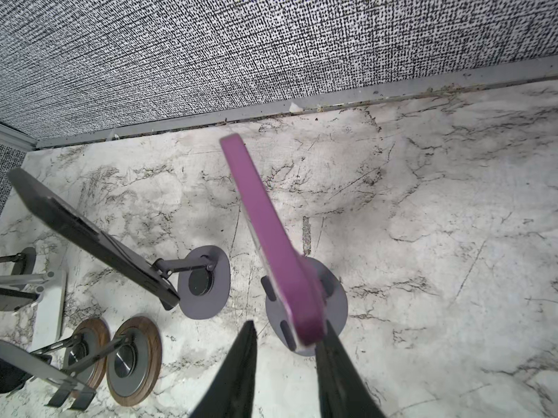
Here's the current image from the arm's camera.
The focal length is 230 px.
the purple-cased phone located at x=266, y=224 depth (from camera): 2.5in.
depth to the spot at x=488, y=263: 7.4in.
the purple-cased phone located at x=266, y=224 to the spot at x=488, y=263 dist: 8.5in.
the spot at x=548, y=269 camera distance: 6.8in.
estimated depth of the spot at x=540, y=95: 7.8in.
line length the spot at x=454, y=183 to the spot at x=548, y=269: 3.4in.
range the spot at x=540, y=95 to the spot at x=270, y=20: 10.3in.
